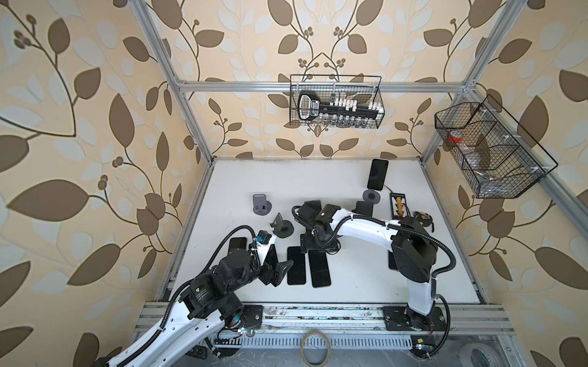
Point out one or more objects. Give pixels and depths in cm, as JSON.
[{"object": "far left black phone", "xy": [234, 242], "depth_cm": 93.4}, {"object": "black folding phone stand", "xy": [362, 207], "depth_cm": 91.5}, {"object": "black yellow tape measure", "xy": [424, 219], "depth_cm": 96.1}, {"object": "black charger board yellow plugs", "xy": [399, 208], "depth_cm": 100.9}, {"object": "grey round phone stand", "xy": [261, 206], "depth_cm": 99.0}, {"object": "rear tall black phone", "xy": [376, 180], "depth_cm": 99.6}]
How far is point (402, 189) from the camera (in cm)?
109.5
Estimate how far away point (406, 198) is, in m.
1.062
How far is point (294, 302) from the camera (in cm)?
79.3
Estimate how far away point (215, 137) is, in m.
1.167
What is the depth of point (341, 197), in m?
1.067
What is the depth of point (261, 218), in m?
0.989
